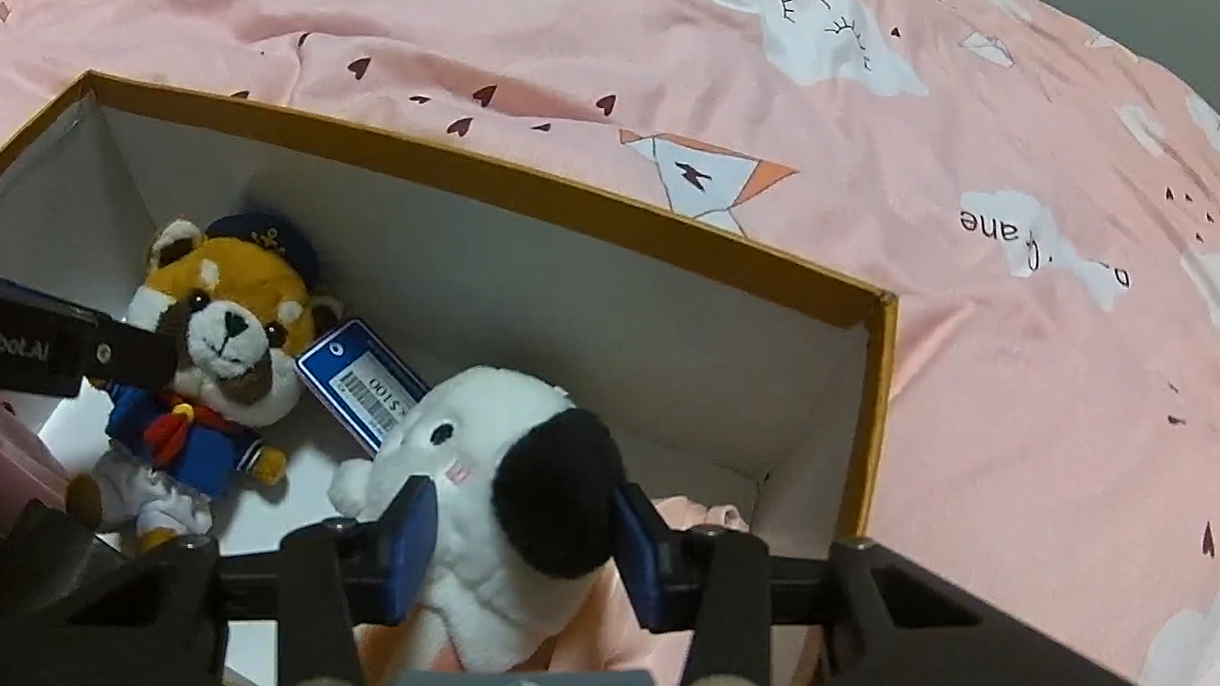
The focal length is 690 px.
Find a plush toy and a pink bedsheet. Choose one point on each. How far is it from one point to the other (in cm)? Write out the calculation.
Plush toy: at (525, 469), depth: about 15.2 cm
Pink bedsheet: at (717, 46), depth: about 43.2 cm
Gap in the image plane: about 26.7 cm
Depth gap = 43.2 - 15.2 = 28.0 cm
Straight-line distance = sqrt(gap in the image plane^2 + depth gap^2) = sqrt(26.7^2 + 28.0^2) = 38.7 cm
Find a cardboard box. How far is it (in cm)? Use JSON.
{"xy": [737, 367], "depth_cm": 19.8}
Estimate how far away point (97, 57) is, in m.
0.312
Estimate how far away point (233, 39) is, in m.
0.393
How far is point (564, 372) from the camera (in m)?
0.238
